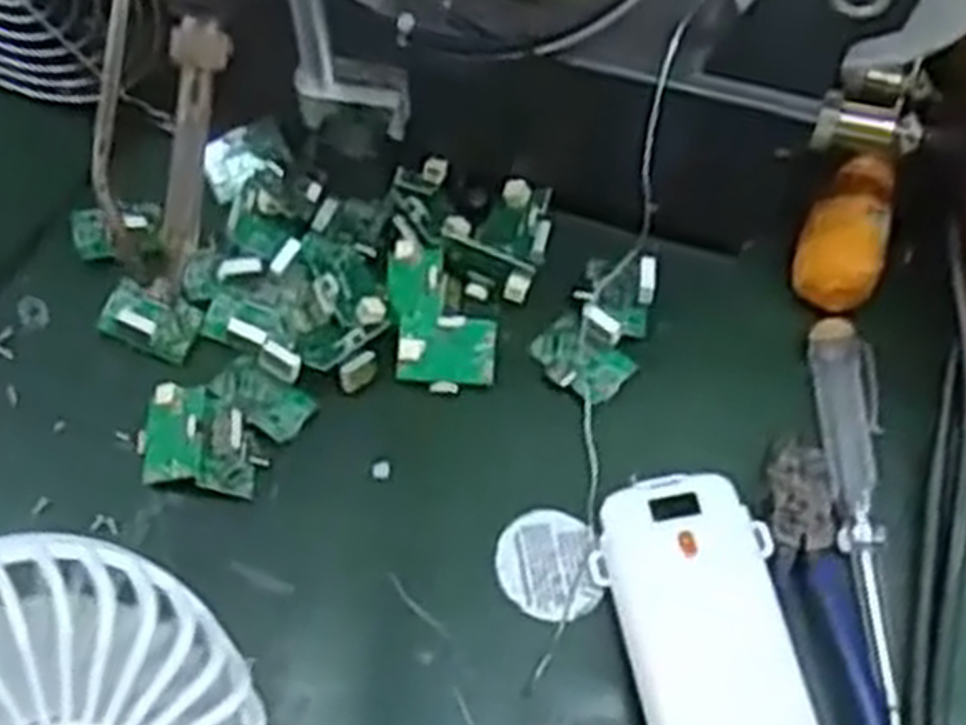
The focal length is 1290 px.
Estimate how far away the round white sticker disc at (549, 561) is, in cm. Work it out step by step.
Endpoints: (549, 509), (549, 625)
Actual span ≈ 3.6 cm
Span in pixels = 625 − 509 = 116 px
Distance = focal length × actual span / span in pixels = 1290 × 3.6 / 116 = 40.0 cm
